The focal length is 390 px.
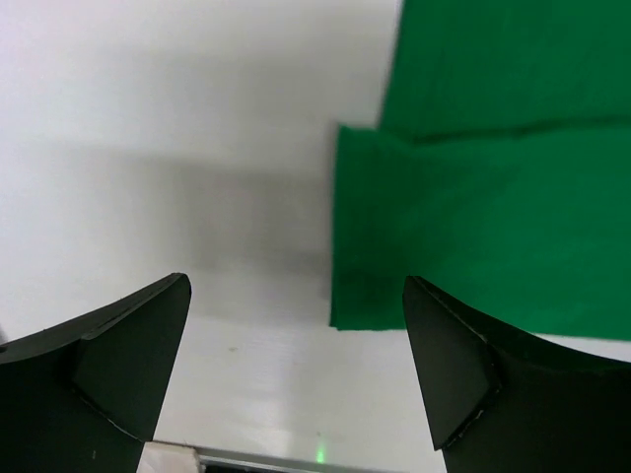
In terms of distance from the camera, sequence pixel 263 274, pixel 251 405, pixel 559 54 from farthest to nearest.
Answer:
pixel 251 405 → pixel 263 274 → pixel 559 54

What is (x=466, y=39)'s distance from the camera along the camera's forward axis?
12.6 cm

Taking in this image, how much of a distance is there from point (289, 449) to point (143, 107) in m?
0.27

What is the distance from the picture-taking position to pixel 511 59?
0.420ft

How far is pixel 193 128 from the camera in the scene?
152mm

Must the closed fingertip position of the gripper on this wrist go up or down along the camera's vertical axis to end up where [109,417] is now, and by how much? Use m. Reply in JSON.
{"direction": "down", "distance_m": 0.027}

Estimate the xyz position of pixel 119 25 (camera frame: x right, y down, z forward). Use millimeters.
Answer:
(-68, -75, 134)

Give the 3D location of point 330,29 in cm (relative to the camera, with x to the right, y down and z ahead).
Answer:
(0.6, -7.1, 12.9)

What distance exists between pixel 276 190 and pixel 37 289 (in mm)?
158

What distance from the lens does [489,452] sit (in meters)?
0.08

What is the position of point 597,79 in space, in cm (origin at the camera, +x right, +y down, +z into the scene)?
(9.6, -5.4, 12.9)

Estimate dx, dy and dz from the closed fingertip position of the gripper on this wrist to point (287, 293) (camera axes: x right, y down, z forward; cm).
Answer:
(-0.7, 1.1, 4.9)

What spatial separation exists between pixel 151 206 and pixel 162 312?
0.227 ft

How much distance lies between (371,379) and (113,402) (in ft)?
0.56

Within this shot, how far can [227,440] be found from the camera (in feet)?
0.98

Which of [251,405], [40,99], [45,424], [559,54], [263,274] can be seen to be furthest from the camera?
[251,405]

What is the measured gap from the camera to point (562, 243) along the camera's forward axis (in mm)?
165

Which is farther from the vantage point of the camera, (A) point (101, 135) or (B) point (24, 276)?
(B) point (24, 276)

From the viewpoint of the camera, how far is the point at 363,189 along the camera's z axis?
0.16 meters

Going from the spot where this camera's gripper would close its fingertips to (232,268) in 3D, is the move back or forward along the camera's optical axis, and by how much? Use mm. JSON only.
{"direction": "forward", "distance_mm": 43}

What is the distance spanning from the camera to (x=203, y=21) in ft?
0.43

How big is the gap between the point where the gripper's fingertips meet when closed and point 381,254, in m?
0.05

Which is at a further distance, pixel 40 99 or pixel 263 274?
pixel 263 274

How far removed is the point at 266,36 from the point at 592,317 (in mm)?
192

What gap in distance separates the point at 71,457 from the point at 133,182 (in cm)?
11.8

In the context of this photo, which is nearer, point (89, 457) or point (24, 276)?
point (89, 457)

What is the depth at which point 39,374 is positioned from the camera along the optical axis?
0.07 metres
